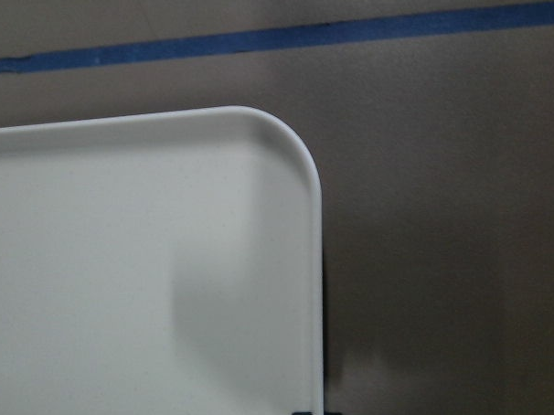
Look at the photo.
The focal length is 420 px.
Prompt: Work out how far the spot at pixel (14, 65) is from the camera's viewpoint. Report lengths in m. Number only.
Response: 0.229

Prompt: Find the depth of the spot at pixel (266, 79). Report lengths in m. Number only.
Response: 0.197

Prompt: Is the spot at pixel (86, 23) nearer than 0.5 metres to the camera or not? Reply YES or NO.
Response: YES

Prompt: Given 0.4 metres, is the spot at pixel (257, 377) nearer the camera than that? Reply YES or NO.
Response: YES

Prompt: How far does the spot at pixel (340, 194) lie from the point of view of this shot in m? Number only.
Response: 0.188

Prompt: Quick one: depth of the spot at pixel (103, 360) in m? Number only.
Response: 0.199

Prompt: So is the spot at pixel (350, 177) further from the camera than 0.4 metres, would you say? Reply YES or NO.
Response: NO

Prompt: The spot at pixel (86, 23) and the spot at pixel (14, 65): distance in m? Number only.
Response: 0.048

